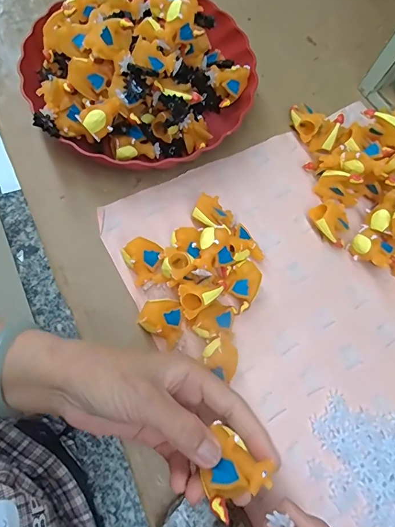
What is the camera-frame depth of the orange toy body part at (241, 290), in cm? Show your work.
Opposite edges: (244, 260), (243, 311)
Actual size across the view ≈ 4.7 cm
Size in pixels = √((244 − 243)² + (311 − 260)²) = 51 px
Focal length ≈ 370 px
Distance from the camera = focal length × actual size / size in pixels = 370 × 4.7 / 51 = 34.1 cm
